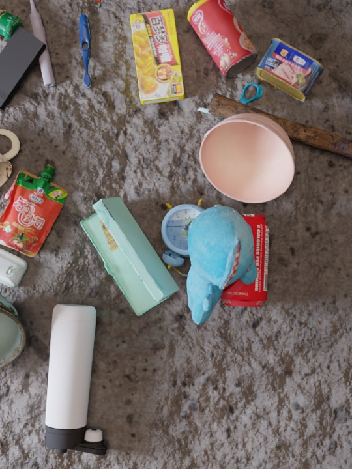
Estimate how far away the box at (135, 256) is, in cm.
96.8
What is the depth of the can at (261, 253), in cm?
94.8
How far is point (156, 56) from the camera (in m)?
0.996
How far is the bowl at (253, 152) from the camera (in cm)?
94.6
